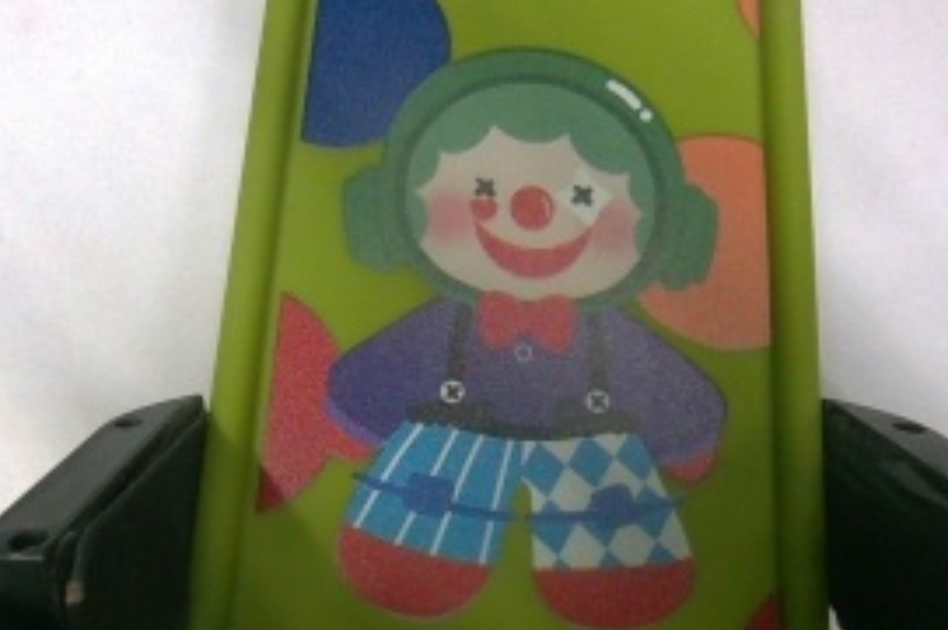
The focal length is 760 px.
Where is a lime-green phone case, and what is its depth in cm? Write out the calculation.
Position in the image: (512, 621)
Edges: (215, 399), (816, 399)
Span in the image = 816 - 215 = 601 px
True span ≈ 6.7 cm
Distance = focal length × true span / span in the image = 760 × 6.7 / 601 = 8.5 cm
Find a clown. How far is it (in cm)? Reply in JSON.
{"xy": [515, 393], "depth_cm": 8.5}
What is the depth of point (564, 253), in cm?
8.9
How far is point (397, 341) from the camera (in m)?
0.088
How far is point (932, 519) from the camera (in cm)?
6.7
